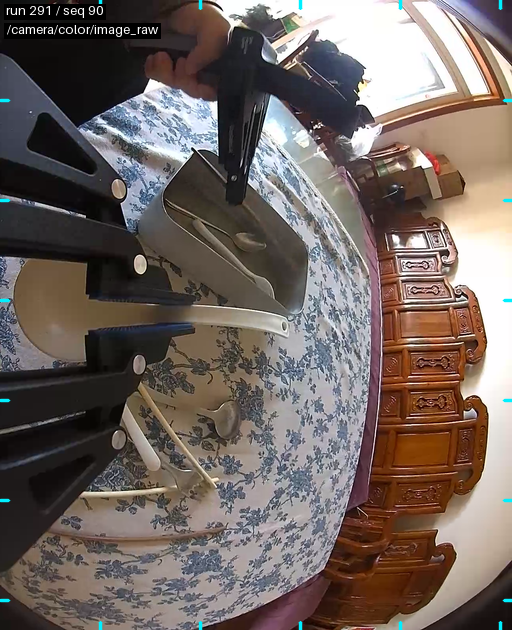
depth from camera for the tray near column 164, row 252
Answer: 221 mm
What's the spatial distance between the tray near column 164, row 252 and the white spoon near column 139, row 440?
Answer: 175 mm
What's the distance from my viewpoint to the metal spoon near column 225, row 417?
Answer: 248 mm
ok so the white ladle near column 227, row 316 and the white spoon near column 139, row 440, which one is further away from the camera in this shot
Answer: the white spoon
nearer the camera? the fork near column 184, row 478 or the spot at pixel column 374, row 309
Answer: the fork near column 184, row 478
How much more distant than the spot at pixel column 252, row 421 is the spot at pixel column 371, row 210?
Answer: 1405 mm
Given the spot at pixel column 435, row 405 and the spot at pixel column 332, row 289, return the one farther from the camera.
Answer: the spot at pixel column 435, row 405
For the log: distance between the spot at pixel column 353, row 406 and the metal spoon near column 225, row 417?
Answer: 392 mm
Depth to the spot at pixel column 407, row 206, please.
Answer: 1635 mm
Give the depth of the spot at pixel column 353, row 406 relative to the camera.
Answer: 505 mm
